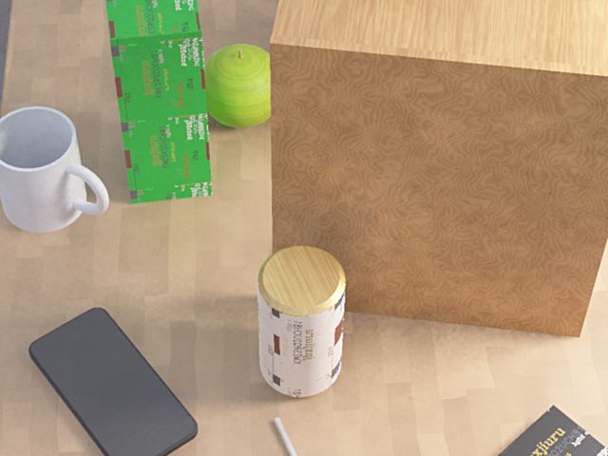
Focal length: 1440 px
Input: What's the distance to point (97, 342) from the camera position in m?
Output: Looks like 1.18 meters.
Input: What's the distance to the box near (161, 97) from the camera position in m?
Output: Looks like 1.18 meters.
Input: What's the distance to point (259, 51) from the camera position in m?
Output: Looks like 1.31 meters.
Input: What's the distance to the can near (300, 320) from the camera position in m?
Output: Looks like 1.07 meters.
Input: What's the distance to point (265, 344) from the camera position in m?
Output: Looks like 1.12 meters.
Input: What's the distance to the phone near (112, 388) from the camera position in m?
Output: Looks like 1.15 meters.
